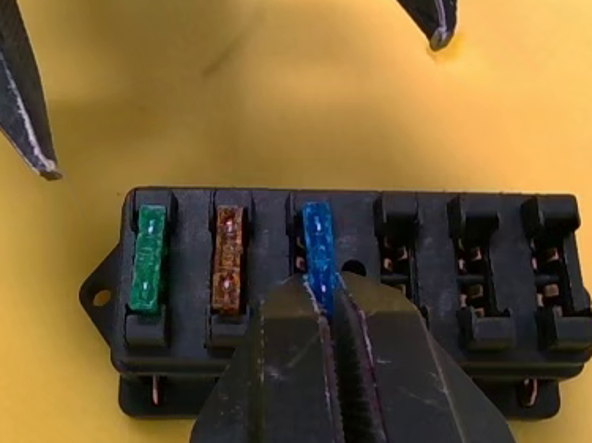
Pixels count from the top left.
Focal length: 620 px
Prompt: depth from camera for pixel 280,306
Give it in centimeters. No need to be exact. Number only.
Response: 9

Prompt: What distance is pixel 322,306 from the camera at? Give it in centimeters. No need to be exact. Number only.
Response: 10

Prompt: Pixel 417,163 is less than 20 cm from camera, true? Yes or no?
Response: yes

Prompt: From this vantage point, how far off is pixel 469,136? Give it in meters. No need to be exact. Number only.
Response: 0.17

